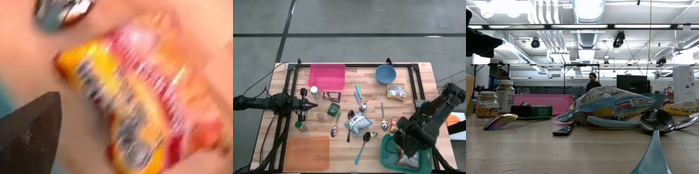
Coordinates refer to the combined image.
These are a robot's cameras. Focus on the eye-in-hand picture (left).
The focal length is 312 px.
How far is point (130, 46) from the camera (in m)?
0.241
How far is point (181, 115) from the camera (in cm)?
23.8
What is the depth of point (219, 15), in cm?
29.5
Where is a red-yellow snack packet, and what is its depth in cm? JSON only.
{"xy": [142, 109], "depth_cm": 22.6}
